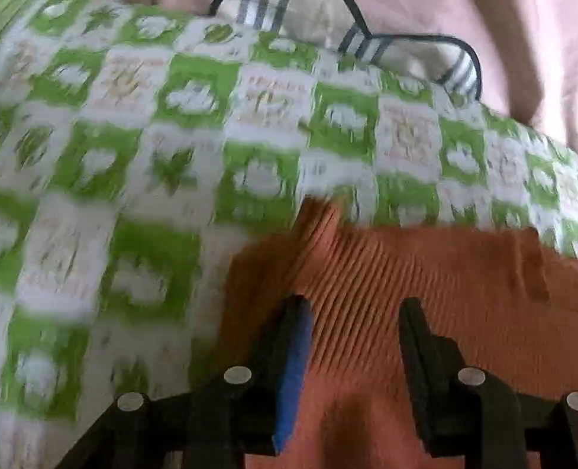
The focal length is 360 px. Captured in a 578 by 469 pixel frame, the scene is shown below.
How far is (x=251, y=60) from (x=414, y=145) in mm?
110

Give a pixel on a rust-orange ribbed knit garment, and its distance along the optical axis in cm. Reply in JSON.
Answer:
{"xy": [504, 348], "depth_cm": 15.7}

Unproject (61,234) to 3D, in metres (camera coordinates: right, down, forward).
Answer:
(-0.105, 0.002, 0.143)

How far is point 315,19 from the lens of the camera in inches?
8.15

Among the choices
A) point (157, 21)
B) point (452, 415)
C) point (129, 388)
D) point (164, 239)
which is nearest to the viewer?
point (452, 415)

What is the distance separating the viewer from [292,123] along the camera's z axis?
0.622 feet

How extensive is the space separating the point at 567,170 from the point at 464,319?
0.655 feet

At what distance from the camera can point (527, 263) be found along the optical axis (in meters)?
0.181

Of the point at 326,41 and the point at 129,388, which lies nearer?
the point at 129,388

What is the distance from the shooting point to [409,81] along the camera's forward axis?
21.8cm

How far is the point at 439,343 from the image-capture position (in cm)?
8.8

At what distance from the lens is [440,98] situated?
8.70 inches

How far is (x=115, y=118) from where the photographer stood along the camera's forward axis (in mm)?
169

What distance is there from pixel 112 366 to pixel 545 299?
229 mm

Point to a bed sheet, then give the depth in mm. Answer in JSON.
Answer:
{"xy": [125, 171], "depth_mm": 161}

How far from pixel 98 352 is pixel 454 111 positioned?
9.84 inches

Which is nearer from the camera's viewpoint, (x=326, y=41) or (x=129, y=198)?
(x=129, y=198)

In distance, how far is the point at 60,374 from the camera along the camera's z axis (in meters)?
0.123

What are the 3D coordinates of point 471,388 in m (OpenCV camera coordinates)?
(0.038, 0.035, 0.067)
